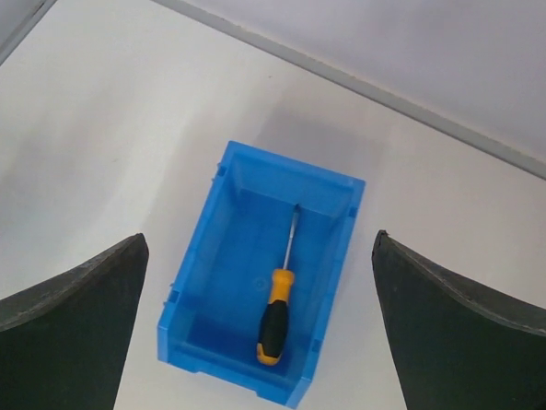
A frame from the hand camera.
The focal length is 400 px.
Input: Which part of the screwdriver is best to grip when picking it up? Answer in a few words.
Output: The thick handle
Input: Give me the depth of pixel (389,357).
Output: Approx. 0.471 m
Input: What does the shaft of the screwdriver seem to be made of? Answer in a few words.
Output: Metal
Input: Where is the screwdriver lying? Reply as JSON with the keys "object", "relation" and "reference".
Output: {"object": "screwdriver", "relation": "in", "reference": "blue bin"}
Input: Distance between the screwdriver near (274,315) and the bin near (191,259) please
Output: Approx. 0.124 m
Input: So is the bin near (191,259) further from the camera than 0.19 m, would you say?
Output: Yep
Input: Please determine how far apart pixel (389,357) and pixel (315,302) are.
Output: Approx. 0.123 m
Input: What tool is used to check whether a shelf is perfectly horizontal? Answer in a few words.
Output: A spirit level
